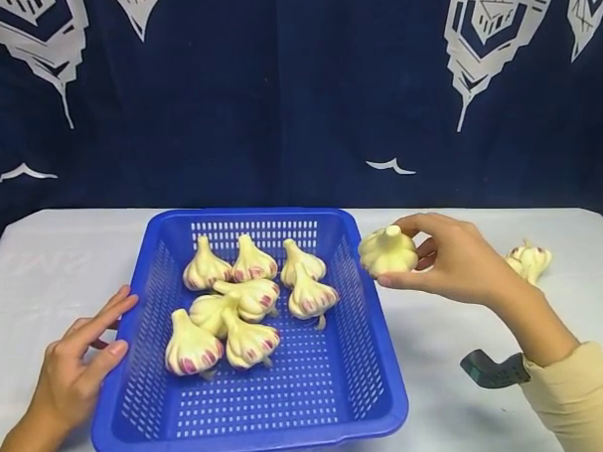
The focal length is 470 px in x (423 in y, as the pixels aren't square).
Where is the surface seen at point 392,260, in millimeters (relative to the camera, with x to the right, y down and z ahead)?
(89, 37, 456)

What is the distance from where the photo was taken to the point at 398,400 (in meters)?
0.42

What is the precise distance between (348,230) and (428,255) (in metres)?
0.16

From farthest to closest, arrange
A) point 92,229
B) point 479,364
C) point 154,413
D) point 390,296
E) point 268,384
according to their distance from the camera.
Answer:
point 92,229
point 390,296
point 268,384
point 154,413
point 479,364

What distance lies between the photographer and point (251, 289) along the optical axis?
586 millimetres

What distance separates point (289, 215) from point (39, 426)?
37.7 centimetres

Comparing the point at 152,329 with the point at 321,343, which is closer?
the point at 152,329

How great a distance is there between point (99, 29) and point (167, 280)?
0.34m

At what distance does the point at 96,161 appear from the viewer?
28.59 inches

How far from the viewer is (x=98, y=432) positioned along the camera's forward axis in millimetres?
395

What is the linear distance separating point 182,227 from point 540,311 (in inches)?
17.64

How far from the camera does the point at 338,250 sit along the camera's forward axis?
2.083 feet

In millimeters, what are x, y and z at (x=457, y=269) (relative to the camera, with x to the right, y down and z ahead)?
(140, 43, 414)

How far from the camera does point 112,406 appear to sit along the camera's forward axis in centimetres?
41.5

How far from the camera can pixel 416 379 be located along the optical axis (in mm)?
559

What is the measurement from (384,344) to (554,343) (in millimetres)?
160

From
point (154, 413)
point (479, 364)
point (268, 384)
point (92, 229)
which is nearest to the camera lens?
point (479, 364)

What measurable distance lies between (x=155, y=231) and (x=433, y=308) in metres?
0.39

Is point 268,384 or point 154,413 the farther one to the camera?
point 268,384

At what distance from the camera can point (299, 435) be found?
0.40 meters

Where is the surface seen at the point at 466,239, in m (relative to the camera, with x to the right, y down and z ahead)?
(0.149, 0.014, 0.417)

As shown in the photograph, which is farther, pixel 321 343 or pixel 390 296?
pixel 390 296

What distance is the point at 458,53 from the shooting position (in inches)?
25.36
